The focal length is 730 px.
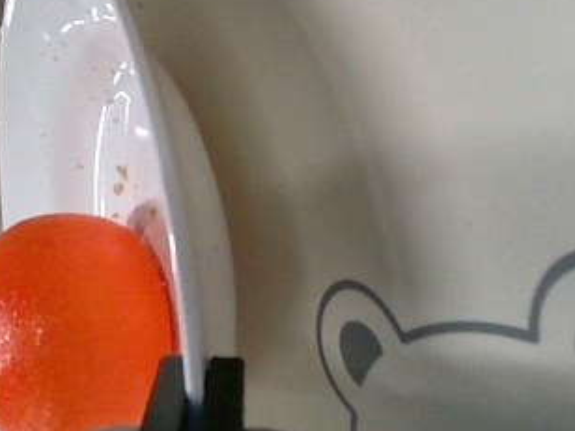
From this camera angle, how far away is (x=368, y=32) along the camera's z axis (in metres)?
0.154

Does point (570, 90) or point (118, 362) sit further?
point (118, 362)

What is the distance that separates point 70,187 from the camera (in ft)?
0.965

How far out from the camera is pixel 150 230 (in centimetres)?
23.1

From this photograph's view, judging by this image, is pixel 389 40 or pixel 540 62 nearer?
pixel 540 62

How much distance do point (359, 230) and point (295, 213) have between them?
0.083 feet

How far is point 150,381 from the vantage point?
21.2 cm

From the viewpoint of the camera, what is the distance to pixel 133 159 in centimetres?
24.7

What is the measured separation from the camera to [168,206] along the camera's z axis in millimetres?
140

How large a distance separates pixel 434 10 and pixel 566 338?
0.064 meters

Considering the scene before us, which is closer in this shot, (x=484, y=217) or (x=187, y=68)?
(x=484, y=217)

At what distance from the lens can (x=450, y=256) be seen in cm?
14.8

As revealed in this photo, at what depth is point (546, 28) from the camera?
0.391 ft

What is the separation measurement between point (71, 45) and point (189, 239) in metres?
0.142

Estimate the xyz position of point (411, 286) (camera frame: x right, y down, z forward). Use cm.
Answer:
(2.6, 1.5, 15.9)

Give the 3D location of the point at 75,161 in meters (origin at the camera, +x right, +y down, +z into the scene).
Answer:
(-0.085, -0.022, 0.287)

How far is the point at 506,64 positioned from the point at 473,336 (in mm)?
54

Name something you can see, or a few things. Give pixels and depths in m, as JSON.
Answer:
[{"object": "orange", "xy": [66, 323], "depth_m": 0.200}, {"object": "plate", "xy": [70, 118], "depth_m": 0.279}, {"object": "tray", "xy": [491, 60], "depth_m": 0.129}]
